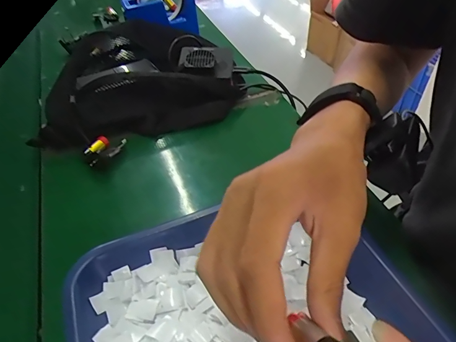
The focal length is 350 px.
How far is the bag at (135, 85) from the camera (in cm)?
51.8
